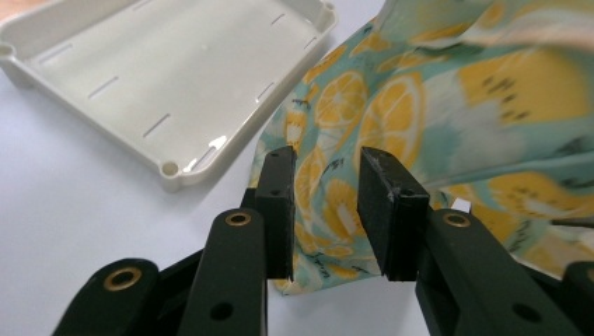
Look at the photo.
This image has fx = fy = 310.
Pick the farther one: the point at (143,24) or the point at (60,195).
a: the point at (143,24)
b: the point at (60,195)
a: the point at (143,24)
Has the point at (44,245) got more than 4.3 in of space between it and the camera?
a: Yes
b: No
a: Yes
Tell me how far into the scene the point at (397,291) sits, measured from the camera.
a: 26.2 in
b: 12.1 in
b: 12.1 in
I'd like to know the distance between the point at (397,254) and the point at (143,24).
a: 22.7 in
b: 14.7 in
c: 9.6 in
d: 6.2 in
b: 14.7 in
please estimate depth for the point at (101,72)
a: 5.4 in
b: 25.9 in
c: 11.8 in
c: 11.8 in
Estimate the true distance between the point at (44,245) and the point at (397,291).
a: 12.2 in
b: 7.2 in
a: 12.2 in
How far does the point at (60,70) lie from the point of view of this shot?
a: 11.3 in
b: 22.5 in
a: 11.3 in
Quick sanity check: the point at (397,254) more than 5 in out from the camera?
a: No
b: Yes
a: No
